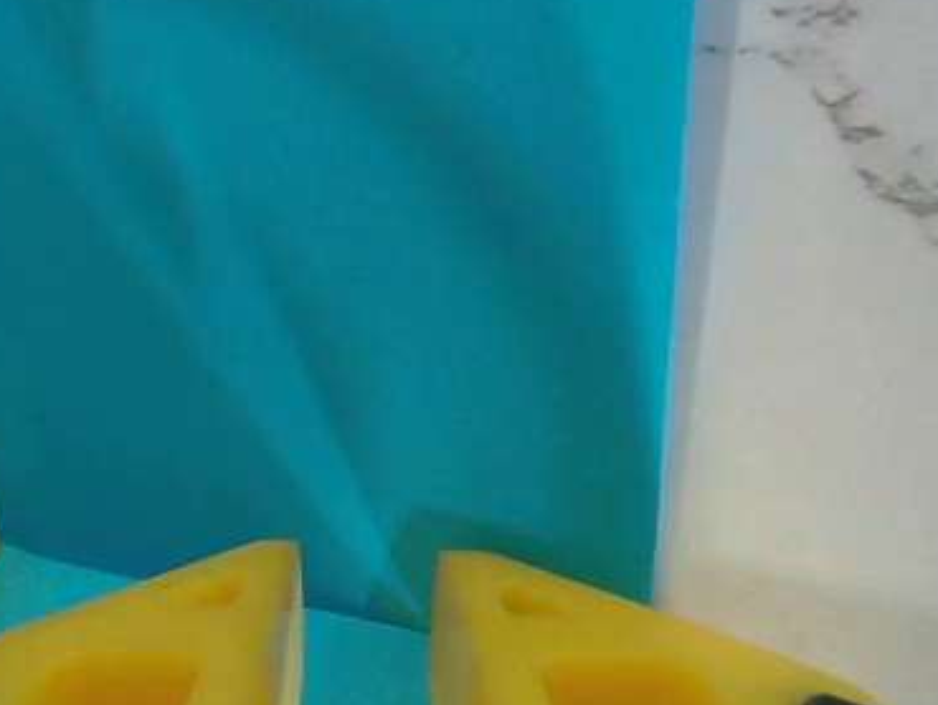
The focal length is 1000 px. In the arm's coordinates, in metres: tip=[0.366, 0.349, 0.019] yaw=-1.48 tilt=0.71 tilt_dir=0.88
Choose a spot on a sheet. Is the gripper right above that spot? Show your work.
Sheet: at (346, 54)
Spot straight below the gripper: (401, 585)
Offset right in the image ≈ -0.004 m
Offset up in the image ≈ 0.053 m
Image right, in the arm's axes = (cos(yaw), sin(yaw)) = (cos(-1.48), sin(-1.48)) = (0.091, -0.996)
Image up, in the arm's axes = (-sin(yaw), cos(yaw)) = (0.996, 0.091)
Move = offset right * image right + offset up * image up = -0.004 * (0.091, -0.996) + 0.053 * (0.996, 0.091) = (0.052, 0.009) m
Target = tip + move = (0.366, 0.349) + (0.052, 0.009) = (0.418, 0.358) m
Distance to move = sqrt(0.052^2 + 0.009^2) = 0.053 m
Lined up (within 0.02 m)? 0.053 >= 0.02, so no
